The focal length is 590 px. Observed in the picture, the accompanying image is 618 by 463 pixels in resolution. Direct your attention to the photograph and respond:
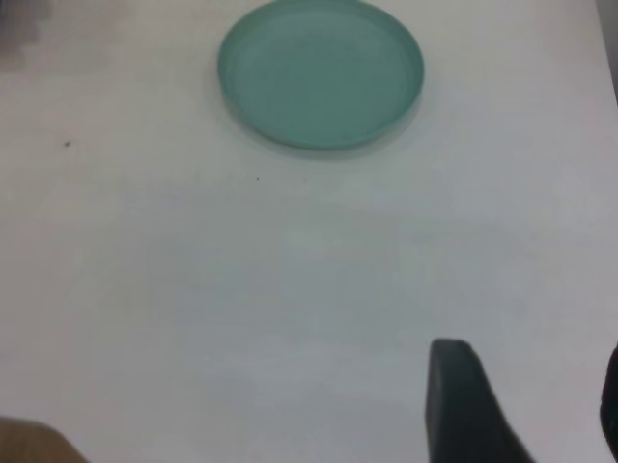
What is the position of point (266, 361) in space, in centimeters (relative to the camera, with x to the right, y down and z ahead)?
(-2.8, 9.5, 44.7)

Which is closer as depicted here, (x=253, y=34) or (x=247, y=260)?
(x=247, y=260)

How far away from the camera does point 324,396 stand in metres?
0.434

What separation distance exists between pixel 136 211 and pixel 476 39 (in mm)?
402

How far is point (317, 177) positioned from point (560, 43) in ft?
1.050

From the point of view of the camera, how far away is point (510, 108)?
586 millimetres

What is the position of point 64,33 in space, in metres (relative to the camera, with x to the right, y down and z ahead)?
(-0.253, -0.215, 0.626)

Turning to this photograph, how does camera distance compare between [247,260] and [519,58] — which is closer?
[247,260]

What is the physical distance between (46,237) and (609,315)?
464mm

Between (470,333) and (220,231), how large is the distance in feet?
0.727

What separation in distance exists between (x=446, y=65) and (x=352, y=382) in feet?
1.167

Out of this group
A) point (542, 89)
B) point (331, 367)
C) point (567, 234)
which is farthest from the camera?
point (542, 89)

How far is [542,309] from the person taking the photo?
47.4 cm

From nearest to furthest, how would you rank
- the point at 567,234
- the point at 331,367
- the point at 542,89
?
the point at 331,367 < the point at 567,234 < the point at 542,89

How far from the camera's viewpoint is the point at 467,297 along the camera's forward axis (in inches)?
18.82

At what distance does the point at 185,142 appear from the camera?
0.554 metres

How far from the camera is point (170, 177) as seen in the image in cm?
53.3

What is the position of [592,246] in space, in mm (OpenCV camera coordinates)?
(246, 9, 506)

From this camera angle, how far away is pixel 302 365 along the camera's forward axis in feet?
1.462

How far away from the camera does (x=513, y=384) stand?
442 millimetres

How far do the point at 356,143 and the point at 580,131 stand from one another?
0.721 ft

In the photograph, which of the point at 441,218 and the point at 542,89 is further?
the point at 542,89

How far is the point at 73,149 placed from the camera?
0.547 m
